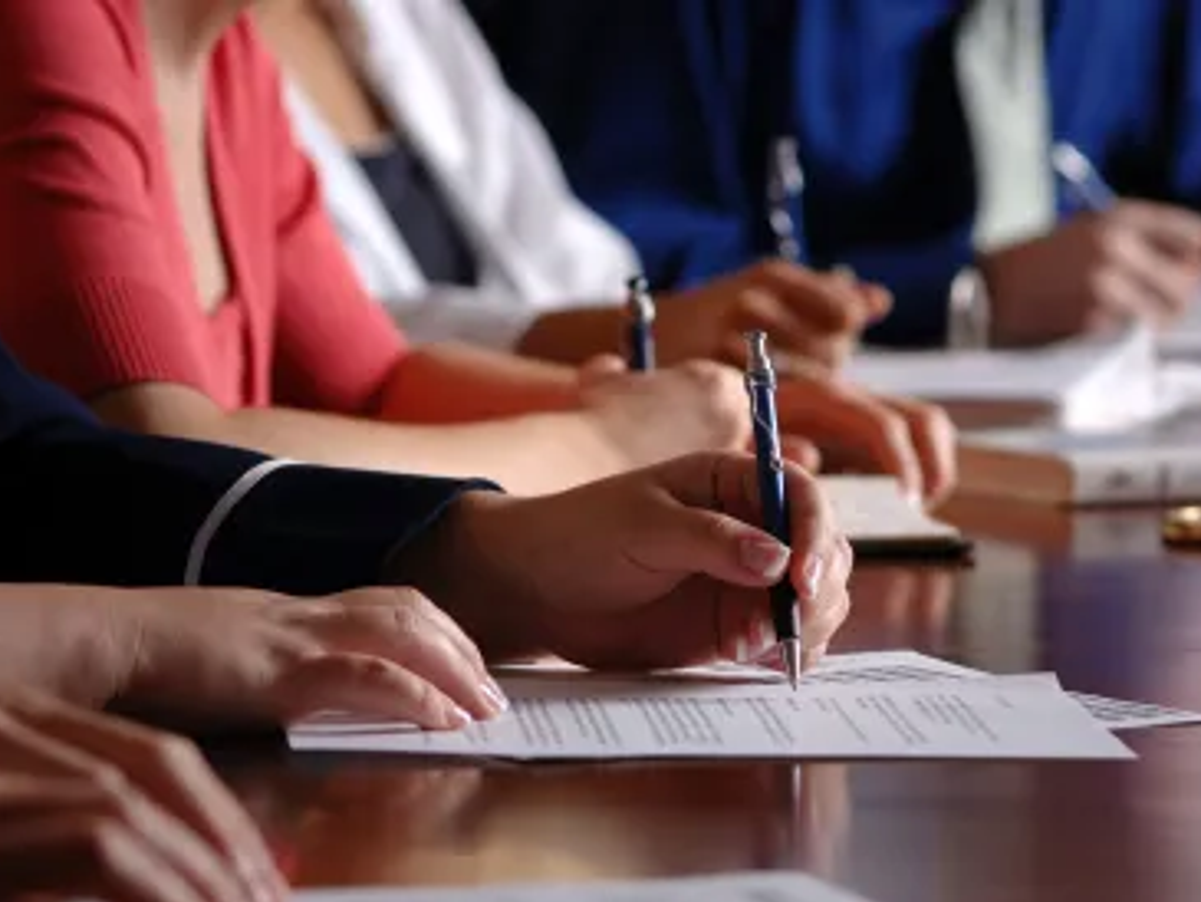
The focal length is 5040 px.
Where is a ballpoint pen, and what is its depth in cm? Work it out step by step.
Location: (774, 495)
Edge pixels: (755, 334), (797, 689)
Size in the image = sqrt((797 - 755)**2 + (689 - 334)**2) = 357 px
Real size ~ 13.5 cm
Depth = focal length * real size / size in the image = 5040 * 13.5 / 357 = 190.6 cm
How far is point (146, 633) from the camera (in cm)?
175.9
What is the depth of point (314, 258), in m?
2.774
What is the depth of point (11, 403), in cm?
206.6
